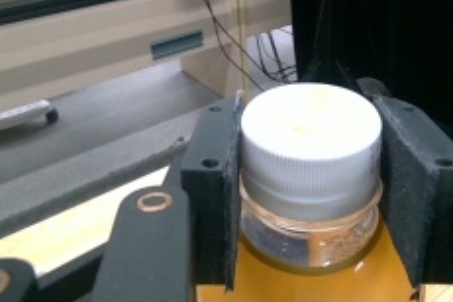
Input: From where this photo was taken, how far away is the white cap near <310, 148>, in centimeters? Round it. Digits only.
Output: 8
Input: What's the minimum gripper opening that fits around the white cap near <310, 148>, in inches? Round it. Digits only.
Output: 1
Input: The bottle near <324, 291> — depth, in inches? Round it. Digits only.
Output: 3
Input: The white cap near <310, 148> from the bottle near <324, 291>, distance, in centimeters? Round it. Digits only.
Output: 3
